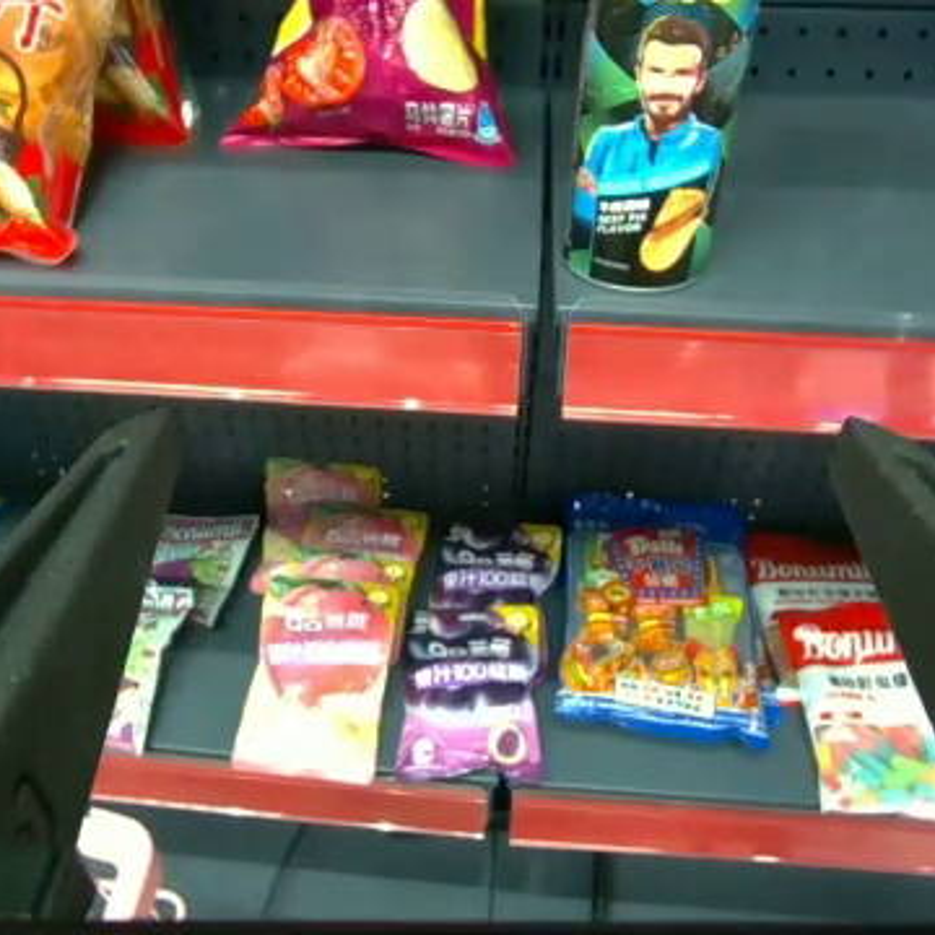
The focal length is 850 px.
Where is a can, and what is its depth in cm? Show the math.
Location: (668, 48)
Edge pixels: (576, 132), (729, 149)
Size in the image = √((729 − 576)² + (149 − 132)²) = 154 px
Real size ≈ 6.1 cm
Distance = focal length × real size / size in the image = 850 × 6.1 / 154 = 33.7 cm
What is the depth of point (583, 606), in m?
0.72
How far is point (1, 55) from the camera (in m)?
0.40
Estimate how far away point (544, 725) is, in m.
0.67
